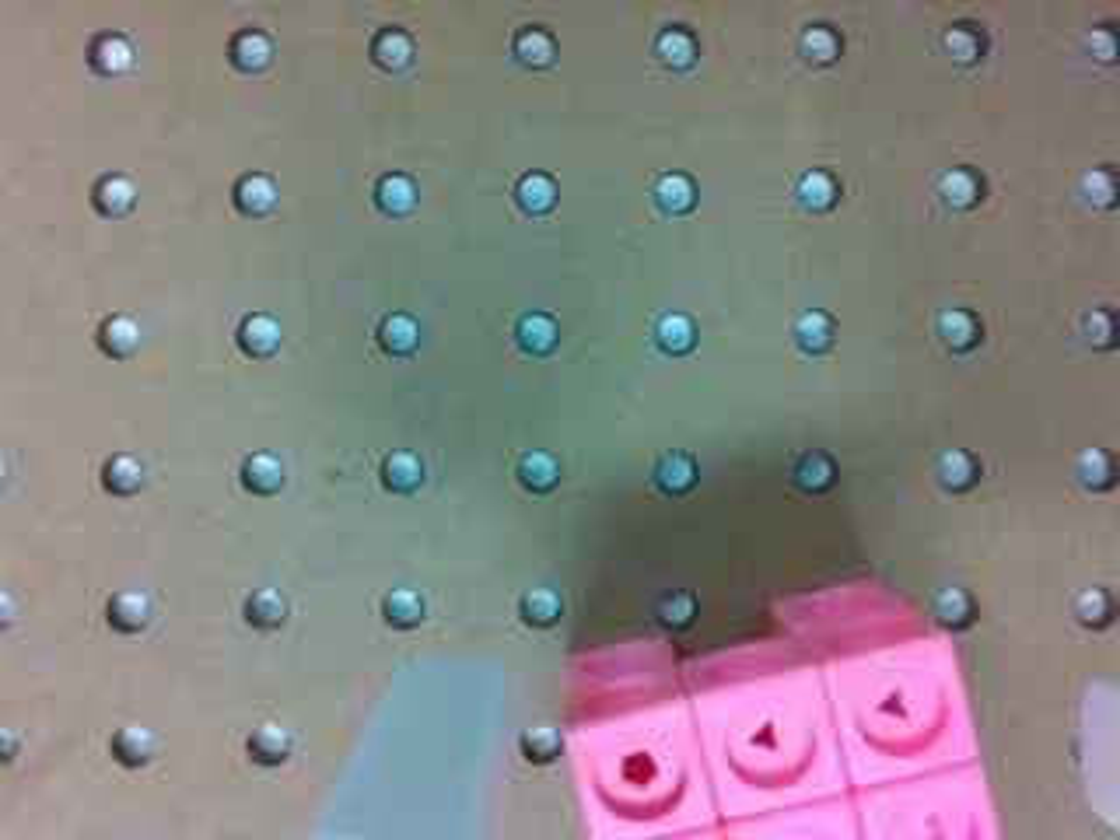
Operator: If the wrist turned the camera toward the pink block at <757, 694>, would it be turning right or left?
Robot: Right.
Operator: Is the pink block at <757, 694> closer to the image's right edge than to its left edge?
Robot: Yes.
